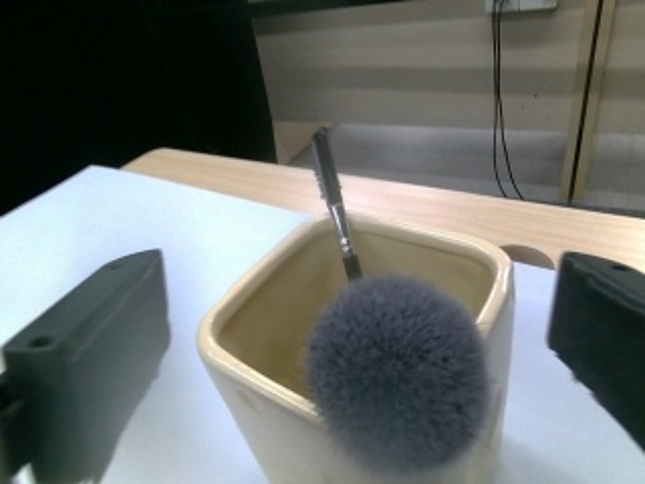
the fluffy brush located at column 396, row 370 z distance from camera: 0.07m
point column 220, row 325 range from camera: 0.14m
range to the thin wand located at column 335, row 206: 0.17m
